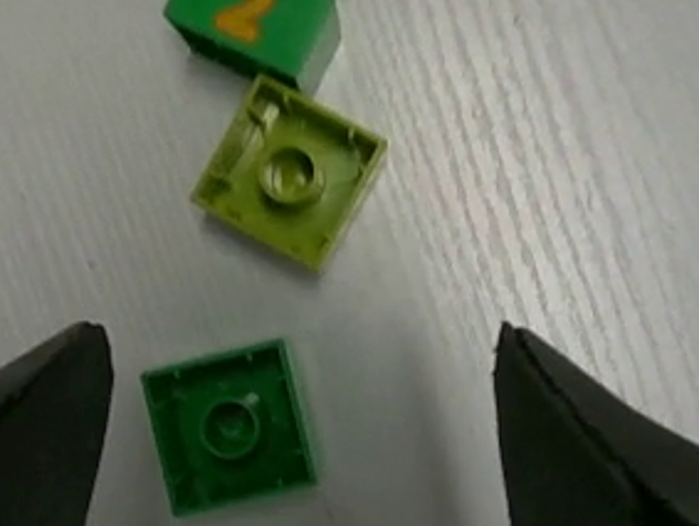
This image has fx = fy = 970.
Point to a dark green lego. Answer "not visible" if you can't see it.
<230, 425>

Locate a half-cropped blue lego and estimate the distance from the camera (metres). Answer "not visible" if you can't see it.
not visible

At which pixel can you see a yellow-green lego, and how far away, in metres? Answer "not visible" if you can't see it.
<287, 169>, 0.217 metres

Using depth, how far is the surface at <50, 403> from the surface at <616, 100> in metres?
0.156 metres

